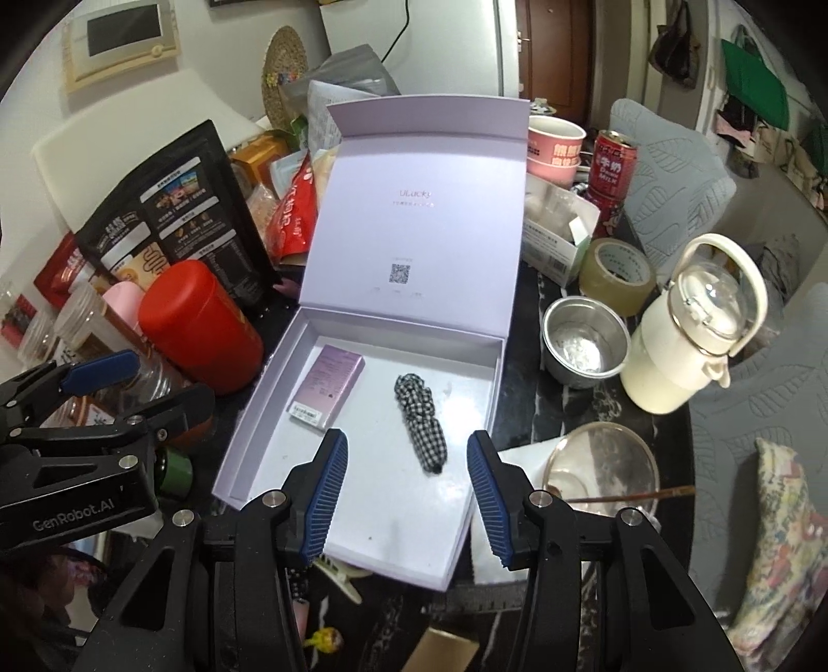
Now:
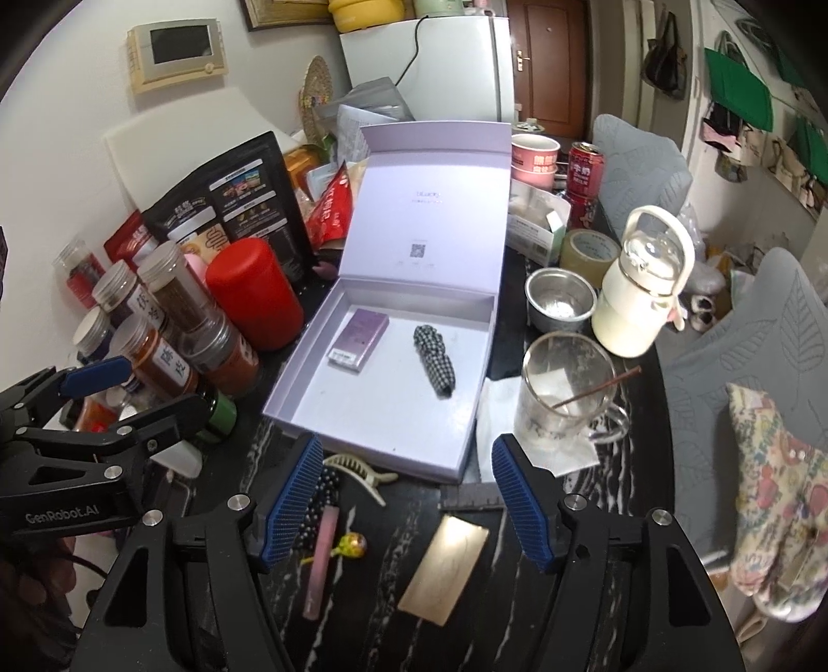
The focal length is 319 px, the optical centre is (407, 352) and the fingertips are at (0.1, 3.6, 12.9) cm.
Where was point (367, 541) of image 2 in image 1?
[343, 639]
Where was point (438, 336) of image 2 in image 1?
[426, 392]
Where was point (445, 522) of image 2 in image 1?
[429, 633]
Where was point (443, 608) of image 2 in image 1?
out of view
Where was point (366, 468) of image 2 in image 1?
[336, 564]
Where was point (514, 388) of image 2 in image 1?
[521, 462]
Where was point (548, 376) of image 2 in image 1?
[564, 445]
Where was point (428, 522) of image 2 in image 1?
[411, 624]
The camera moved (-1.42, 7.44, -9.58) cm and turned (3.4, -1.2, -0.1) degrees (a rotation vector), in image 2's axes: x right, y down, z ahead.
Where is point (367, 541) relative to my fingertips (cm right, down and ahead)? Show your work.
In image 1: (343, 639)
Lens distortion: too large to triangulate
Depth ≈ 28.2 cm
Right of the camera ≈ -4.0 cm
Down from the camera ≈ 19.3 cm
Offset = (right, down, depth) - fingertips = (-4.0, 19.3, 28.2) - (0.1, 3.6, 12.9) = (-4.1, 15.7, 15.3) cm
Is that point where the fingertips would close? no
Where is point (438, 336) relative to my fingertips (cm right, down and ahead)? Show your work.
In image 1: (426, 392)
Lens distortion: small
Corrected for the turn = (426, 392) rotated by (-3.4, 1.2, 0.1) degrees = (433, 412)
Disparity in y = 412 - 336 = 76 px
Pixels from centre = 412 - 352 = 60 px
Depth = (focal length · move down - pixels from centre · move ahead) / disparity = (319 · 7.44 - 60 · (-9.58)) / 76 = (2373.36 - (-574.8)) / 76 = 2948.16 / 76 = 38.8 cm
Right of the camera = (x - centre x) · depth / focal length = (438 - 407) · 38.8 / 319 = 3.8 cm
Down from the camera = (y - centre y) · depth / focal length = (336 - 352) · 38.8 / 319 = -1.9 cm
Offset = (right, down, depth) - fingertips = (3.8, -1.9, 38.8) - (0.1, 3.6, 12.9) = (3.7, -5.5, 25.9) cm
Is that point where the fingertips would close? no
